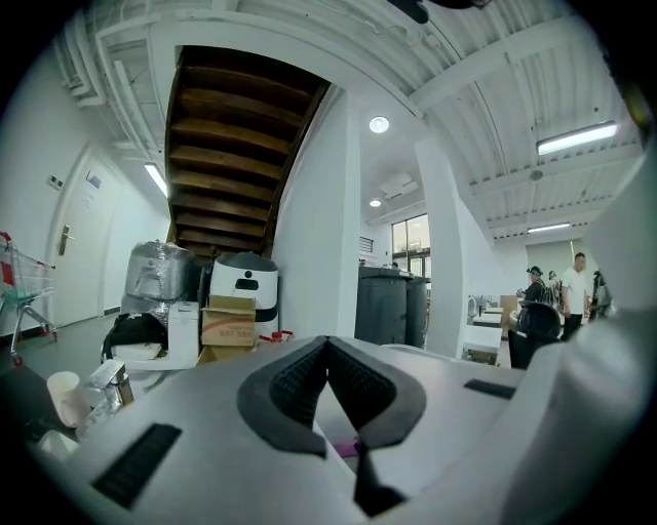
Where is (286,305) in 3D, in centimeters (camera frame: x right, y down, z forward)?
(-34.0, 36.7, 123.5)

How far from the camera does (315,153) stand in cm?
117.4

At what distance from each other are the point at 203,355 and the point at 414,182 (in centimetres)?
693.2

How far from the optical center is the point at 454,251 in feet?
3.02

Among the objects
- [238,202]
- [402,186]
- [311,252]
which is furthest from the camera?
[402,186]

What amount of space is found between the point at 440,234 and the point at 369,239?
5.59 meters

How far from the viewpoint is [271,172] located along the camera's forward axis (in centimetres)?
140.8

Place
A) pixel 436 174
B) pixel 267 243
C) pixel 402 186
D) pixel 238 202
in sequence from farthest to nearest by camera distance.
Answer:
pixel 402 186
pixel 267 243
pixel 238 202
pixel 436 174

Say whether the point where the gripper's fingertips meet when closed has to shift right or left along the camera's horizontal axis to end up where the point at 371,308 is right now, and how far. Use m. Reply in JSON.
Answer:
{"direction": "right", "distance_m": 0.246}

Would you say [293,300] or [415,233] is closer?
[293,300]

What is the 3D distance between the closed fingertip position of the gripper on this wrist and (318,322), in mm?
671

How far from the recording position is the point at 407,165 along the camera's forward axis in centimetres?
447.6

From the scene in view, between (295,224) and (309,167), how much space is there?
1.714ft

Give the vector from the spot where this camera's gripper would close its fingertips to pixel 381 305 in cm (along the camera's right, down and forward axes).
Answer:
(31.7, 21.6, 78.7)

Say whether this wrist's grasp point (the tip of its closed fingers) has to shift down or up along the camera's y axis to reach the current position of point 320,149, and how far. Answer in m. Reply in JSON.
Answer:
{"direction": "up", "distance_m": 0.944}

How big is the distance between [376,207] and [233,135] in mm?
6536

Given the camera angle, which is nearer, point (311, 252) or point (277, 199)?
point (311, 252)

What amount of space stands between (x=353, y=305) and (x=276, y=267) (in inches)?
33.13

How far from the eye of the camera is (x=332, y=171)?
83.5 cm

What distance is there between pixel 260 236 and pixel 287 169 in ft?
3.15

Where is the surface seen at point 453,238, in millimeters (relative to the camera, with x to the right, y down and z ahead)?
(903, -163, 935)

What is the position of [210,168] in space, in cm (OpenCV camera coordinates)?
(-118.1, -93.5, 120.6)

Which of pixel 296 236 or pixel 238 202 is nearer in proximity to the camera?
pixel 296 236

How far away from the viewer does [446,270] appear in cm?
96.2

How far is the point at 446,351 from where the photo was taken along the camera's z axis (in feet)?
2.81

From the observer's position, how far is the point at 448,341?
859 millimetres

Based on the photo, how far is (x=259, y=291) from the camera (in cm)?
107.8
